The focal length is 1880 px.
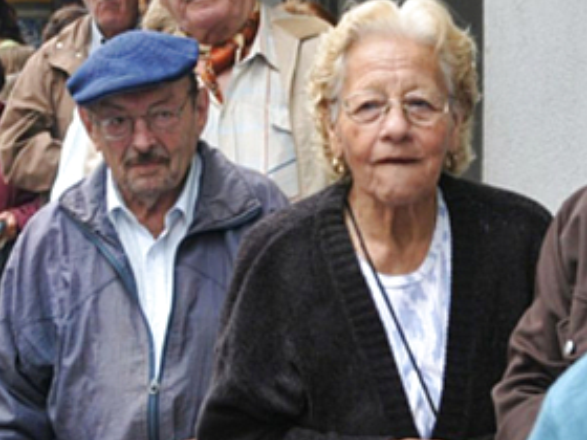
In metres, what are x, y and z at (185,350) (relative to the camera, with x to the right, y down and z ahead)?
(-0.22, 0.27, 3.90)

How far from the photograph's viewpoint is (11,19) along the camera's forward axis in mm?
9295

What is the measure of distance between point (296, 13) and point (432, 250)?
1.83 m

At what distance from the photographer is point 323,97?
360 centimetres

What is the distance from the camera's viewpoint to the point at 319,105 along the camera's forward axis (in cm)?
361

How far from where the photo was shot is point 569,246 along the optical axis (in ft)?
10.4

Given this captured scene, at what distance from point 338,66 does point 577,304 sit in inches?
29.3

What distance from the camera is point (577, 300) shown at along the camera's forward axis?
10.1 ft

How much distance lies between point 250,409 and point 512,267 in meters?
0.55

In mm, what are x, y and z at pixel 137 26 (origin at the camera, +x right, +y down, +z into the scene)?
(-585, -726, 7034)

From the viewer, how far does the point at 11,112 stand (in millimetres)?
7108

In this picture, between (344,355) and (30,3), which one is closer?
(344,355)

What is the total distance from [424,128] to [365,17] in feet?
0.81

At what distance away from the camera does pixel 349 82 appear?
352 cm

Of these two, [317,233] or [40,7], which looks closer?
[317,233]

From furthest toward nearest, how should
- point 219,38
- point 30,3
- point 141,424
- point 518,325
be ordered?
1. point 30,3
2. point 219,38
3. point 141,424
4. point 518,325

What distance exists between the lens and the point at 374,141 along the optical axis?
11.3 ft

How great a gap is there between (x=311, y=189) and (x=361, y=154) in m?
1.20

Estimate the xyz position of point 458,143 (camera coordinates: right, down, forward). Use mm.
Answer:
(315, -146, 3595)

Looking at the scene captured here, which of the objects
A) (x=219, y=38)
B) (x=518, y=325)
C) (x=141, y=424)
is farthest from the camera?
(x=219, y=38)

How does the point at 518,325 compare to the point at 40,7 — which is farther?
the point at 40,7

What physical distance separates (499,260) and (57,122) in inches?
152

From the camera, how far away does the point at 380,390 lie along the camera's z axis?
11.0 ft
